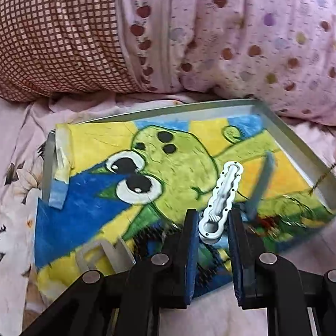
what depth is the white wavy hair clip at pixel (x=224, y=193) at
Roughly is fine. ~13 cm
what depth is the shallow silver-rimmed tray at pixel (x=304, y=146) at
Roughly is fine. ~29 cm
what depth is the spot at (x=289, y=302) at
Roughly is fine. ~5 cm
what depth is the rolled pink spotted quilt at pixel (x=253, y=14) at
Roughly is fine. ~24 cm
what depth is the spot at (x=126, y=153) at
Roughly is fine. ~30 cm
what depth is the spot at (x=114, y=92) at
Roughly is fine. ~39 cm
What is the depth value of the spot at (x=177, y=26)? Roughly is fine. ~25 cm
